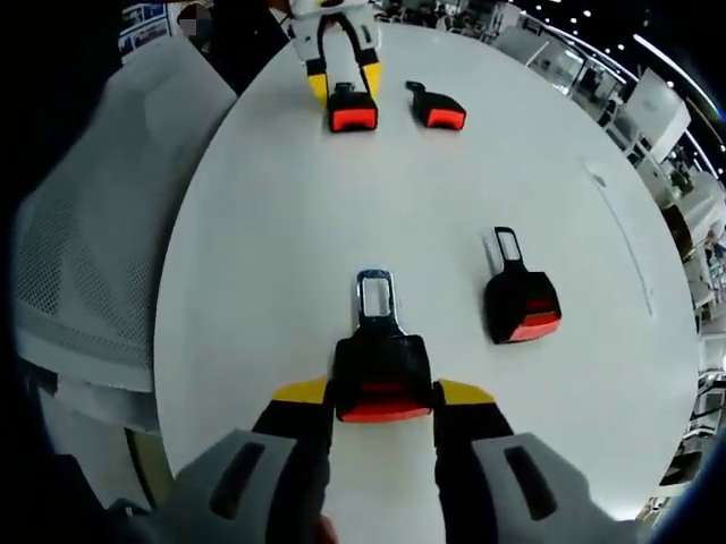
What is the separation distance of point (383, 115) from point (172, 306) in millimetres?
297

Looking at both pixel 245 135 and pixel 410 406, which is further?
pixel 245 135

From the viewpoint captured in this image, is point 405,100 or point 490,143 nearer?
point 490,143

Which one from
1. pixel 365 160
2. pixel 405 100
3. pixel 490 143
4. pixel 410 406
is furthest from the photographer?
pixel 405 100

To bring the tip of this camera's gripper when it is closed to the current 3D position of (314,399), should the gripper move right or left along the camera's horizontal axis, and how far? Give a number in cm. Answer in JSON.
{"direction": "left", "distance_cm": 2.7}

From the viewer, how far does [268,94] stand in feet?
0.89

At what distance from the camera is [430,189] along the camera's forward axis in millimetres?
194

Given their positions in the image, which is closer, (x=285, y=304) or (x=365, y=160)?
(x=285, y=304)

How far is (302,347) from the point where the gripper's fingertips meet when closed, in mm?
52

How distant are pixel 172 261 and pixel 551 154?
0.49m

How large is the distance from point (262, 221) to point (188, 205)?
0.10 metres

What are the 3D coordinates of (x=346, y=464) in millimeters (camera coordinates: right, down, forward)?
(-15, 113, 111)

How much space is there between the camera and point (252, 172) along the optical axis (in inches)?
7.68

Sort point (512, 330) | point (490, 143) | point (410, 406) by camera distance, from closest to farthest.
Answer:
1. point (410, 406)
2. point (512, 330)
3. point (490, 143)

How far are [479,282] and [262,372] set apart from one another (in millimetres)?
160

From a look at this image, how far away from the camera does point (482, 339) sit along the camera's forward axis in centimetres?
14.6

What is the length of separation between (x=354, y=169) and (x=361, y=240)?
0.250 feet

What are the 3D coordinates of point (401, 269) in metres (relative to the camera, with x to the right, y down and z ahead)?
(0.020, -0.005, 0.163)

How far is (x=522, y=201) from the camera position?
0.20 meters

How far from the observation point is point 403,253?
0.17 m

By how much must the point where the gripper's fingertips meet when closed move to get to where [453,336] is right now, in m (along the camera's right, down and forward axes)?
(0.049, -0.023, 0.021)

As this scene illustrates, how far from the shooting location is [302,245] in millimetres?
166

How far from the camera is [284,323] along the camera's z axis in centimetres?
14.4

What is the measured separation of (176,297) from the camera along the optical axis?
0.14 m

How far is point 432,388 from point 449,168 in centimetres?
19.6

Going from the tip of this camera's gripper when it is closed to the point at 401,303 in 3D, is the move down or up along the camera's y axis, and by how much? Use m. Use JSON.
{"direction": "up", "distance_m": 0.044}

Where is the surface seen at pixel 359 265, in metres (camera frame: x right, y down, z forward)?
(-0.009, -0.007, 0.162)
